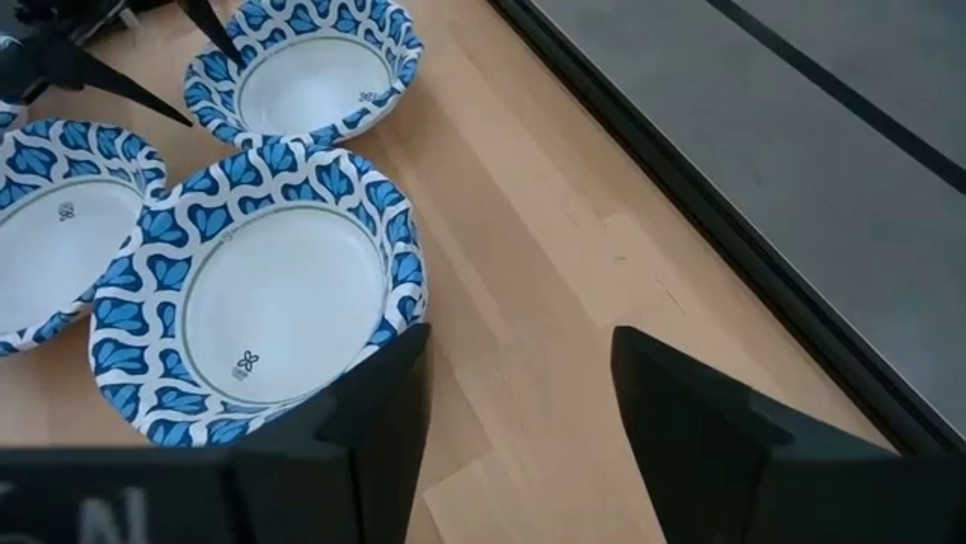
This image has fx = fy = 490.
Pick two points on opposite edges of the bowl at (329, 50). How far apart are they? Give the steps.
Real span: about 17.6 cm
Opposite edges: (186, 74), (414, 74)
Span in pixels = 414 - 186 = 228 px
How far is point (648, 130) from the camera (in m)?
0.362
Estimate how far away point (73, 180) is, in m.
0.371
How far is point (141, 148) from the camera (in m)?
0.336
